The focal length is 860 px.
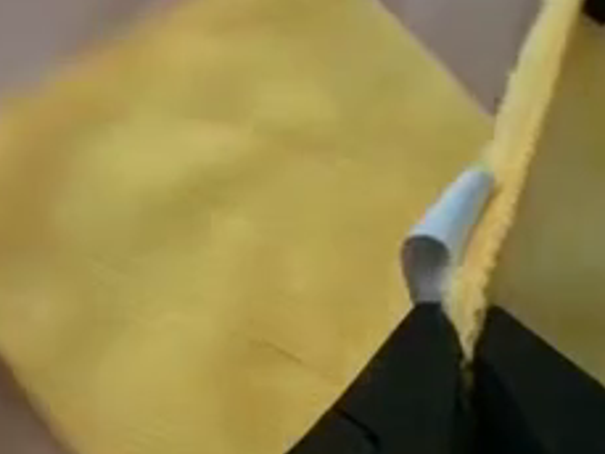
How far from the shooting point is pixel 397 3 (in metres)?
0.28

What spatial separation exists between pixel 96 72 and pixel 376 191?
8.4cm

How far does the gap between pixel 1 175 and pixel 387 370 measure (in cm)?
16.1

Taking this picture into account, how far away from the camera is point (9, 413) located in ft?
0.67

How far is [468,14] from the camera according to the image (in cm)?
29.2

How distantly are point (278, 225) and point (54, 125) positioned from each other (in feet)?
0.21

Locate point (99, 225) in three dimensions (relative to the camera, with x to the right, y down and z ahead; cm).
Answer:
(-5.0, -0.1, 22.2)

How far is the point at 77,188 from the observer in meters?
0.22

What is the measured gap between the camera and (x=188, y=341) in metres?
0.22

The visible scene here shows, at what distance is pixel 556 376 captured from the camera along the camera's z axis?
3.15 inches

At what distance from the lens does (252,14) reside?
10.20 inches

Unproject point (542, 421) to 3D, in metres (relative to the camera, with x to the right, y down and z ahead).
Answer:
(0.021, 0.017, 0.072)

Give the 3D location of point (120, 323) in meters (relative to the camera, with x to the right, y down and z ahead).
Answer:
(-0.044, 0.023, 0.215)

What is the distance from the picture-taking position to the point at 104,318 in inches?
8.46

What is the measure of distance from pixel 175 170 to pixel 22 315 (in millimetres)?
53

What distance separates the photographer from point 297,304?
0.748 feet

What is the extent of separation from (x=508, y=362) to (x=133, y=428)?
140 mm

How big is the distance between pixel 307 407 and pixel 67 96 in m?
0.10
